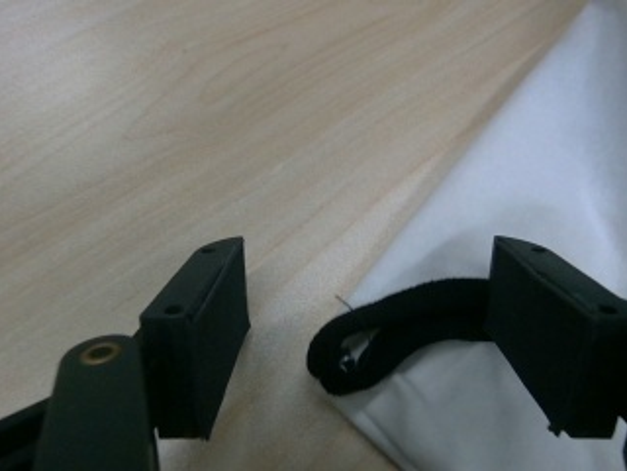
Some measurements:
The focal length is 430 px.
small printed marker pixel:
Small printed marker not visible.
